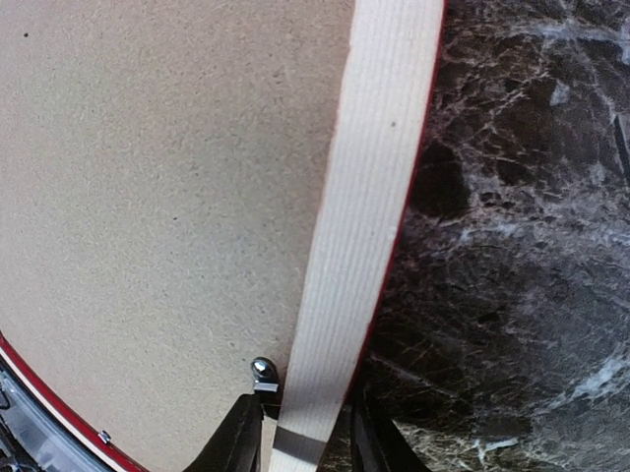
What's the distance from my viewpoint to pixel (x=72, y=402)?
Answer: Roughly 6.6 inches from the viewpoint.
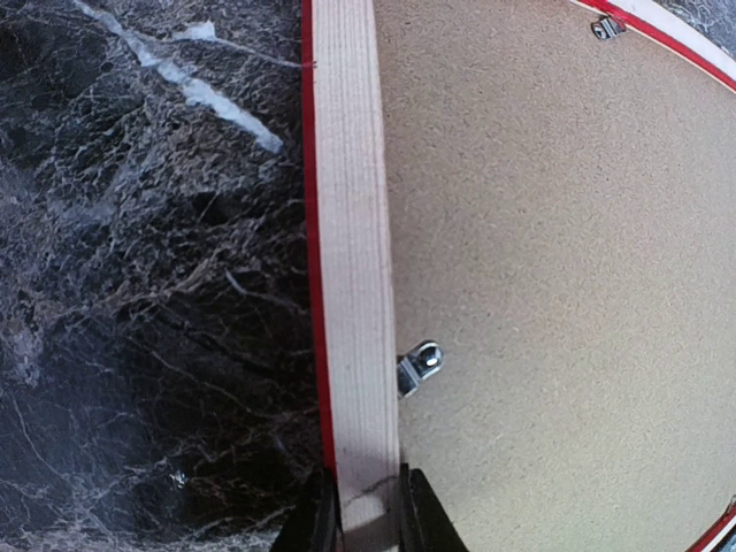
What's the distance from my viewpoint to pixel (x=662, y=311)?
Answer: Roughly 4.8 inches from the viewpoint.
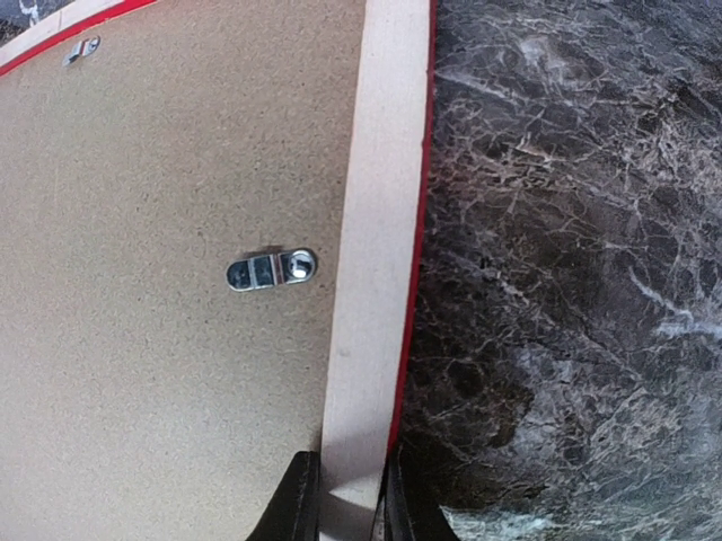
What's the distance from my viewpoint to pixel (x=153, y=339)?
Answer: Roughly 4.5 inches from the viewpoint.
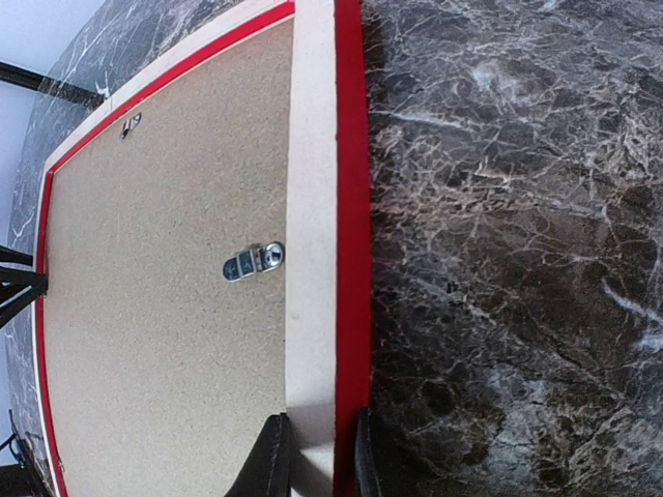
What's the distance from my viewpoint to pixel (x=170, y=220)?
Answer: Roughly 5.7 inches from the viewpoint.
